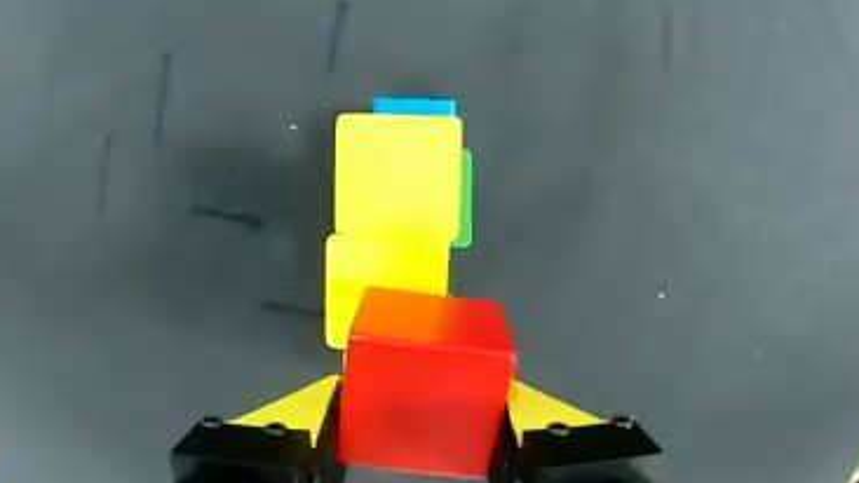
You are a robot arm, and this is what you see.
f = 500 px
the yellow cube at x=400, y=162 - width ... 1.2 inches
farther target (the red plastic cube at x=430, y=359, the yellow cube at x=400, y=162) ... the yellow cube
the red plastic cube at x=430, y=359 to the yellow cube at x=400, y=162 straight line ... 2.0 inches
